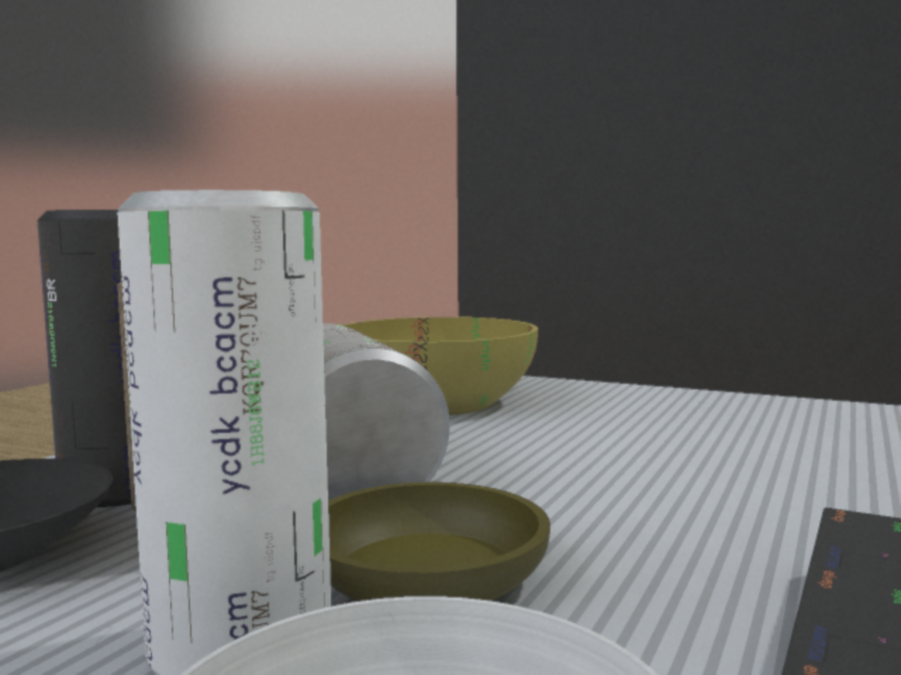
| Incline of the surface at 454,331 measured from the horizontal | 81 degrees |
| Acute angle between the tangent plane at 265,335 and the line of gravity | 0 degrees |
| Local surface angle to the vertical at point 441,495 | 9 degrees |
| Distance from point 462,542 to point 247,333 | 5.7 in |
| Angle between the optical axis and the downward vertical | 82 degrees |
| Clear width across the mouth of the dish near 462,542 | 3.1 in |
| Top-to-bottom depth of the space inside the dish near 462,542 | 0.7 in |
